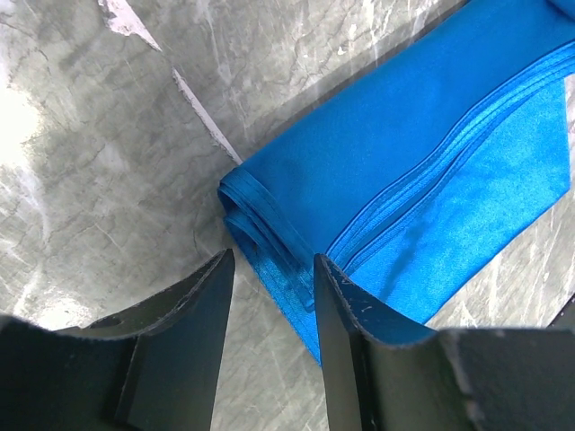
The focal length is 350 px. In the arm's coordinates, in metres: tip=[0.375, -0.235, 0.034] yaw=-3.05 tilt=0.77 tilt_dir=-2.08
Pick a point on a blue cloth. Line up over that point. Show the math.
Blue cloth: pixel (414, 174)
Where the gripper would land: (269, 257)
Gap right in the image ≈ 0.088 m
Gap up in the image ≈ 0.030 m
Image right, in the arm's axes = (cos(yaw), sin(yaw)) = (cos(-3.05), sin(-3.05)) = (-0.996, -0.091)
Image up, in the arm's axes = (-sin(yaw), cos(yaw)) = (0.091, -0.996)
Move = gap right * image right + gap up * image up = 0.088 * (-0.996, -0.091) + 0.030 * (0.091, -0.996) = (-0.085, -0.038) m
Goal = tip + move = (0.375, -0.235) + (-0.085, -0.038) = (0.290, -0.273) m
Distance to move = sqrt((-0.085)^2 + (-0.038)^2) = 0.093 m
Lined up before the move (within 0.02 m)? 0.093 >= 0.02, so no
